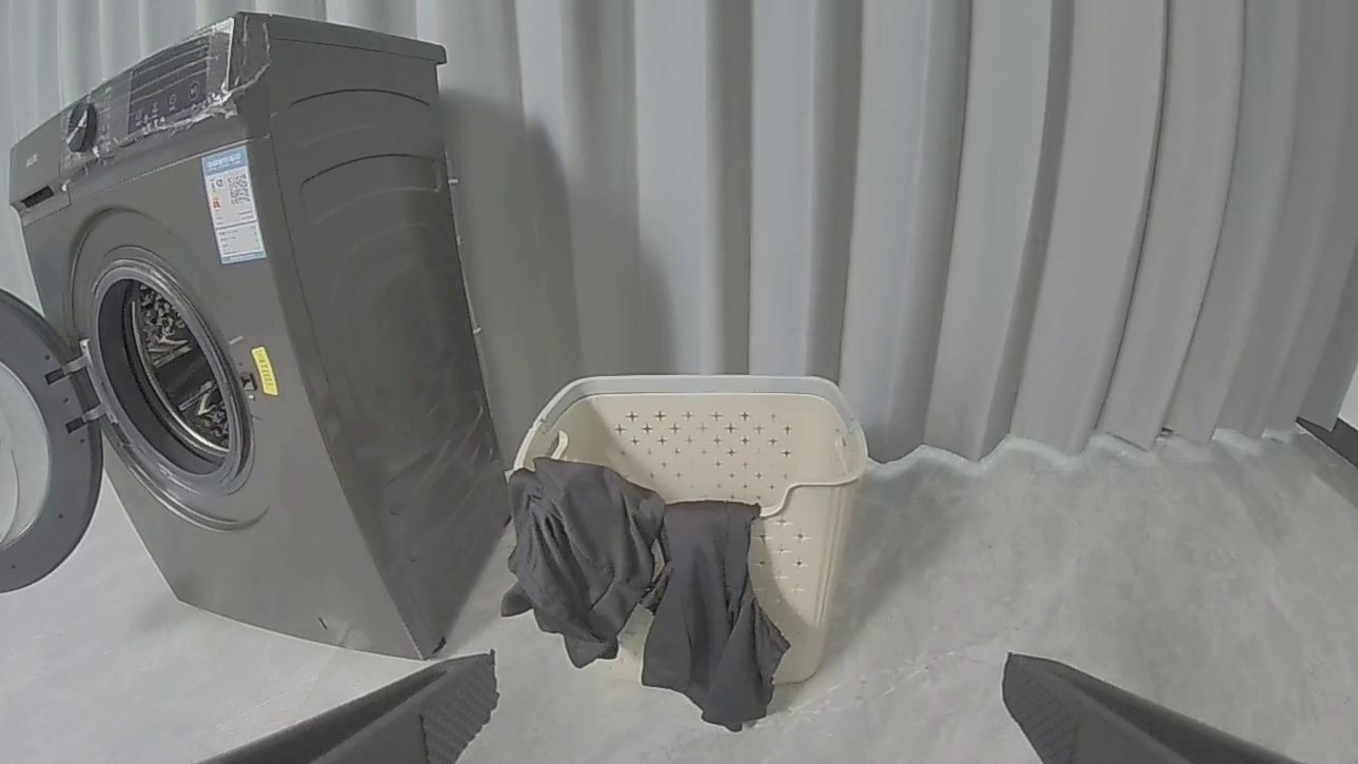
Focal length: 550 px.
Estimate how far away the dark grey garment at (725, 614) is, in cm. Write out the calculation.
Physical size ≈ 11.9 cm
Edge pixels: (657, 605), (770, 621)
Size in pixels = √((770 - 657)² + (621 - 605)²) = 114 px
Distance = focal length × physical size / size in pixels = 550 × 11.9 / 114 = 57.4 cm
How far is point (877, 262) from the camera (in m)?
0.99
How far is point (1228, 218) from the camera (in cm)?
91.3
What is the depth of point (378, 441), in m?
0.60
